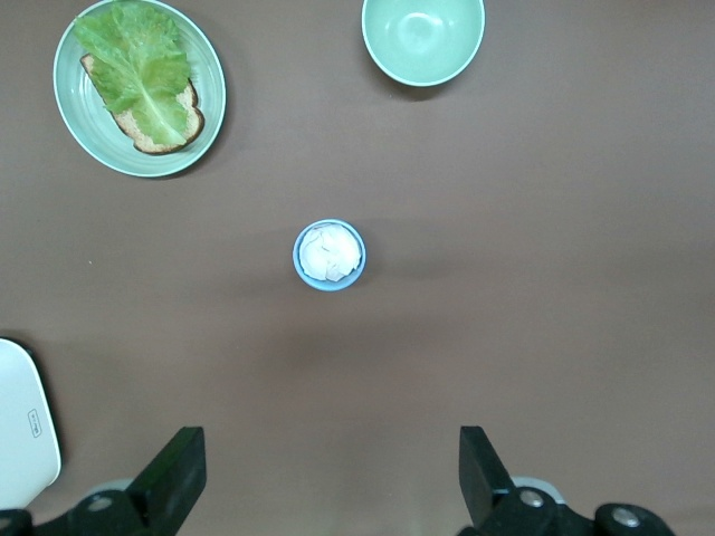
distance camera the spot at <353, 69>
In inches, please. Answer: 20.8 in
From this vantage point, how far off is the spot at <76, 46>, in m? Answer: 0.499 m
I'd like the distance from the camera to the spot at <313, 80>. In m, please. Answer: 0.529 m
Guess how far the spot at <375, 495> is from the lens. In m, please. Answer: 0.655 m
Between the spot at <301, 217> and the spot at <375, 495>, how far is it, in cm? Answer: 43.2 cm
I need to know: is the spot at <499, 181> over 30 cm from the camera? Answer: yes
